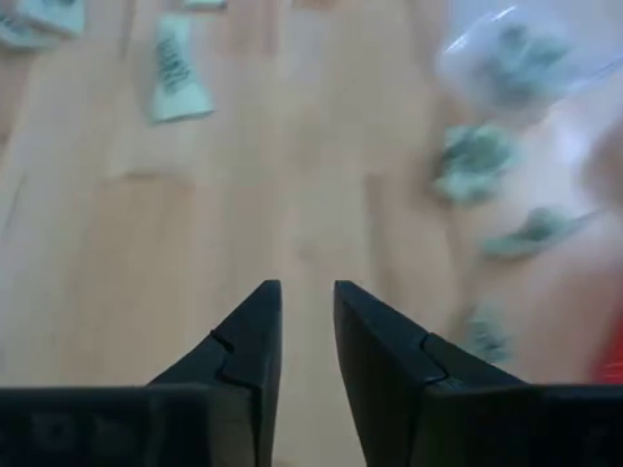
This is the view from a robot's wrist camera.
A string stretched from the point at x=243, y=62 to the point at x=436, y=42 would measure 0.137 m.
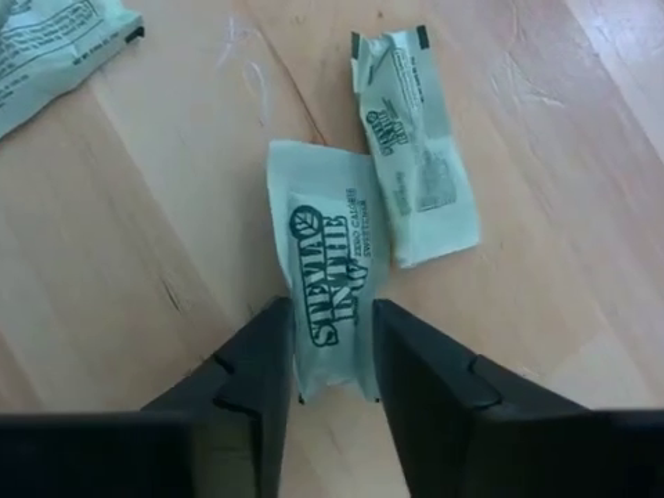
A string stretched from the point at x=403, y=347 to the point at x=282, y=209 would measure 0.041 m.
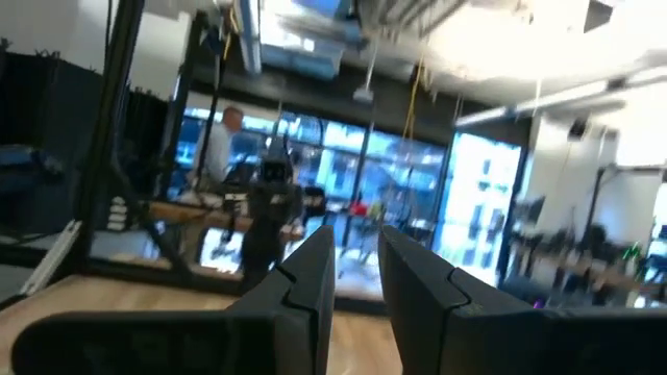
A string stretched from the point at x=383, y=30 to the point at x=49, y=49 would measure 3.330 m.
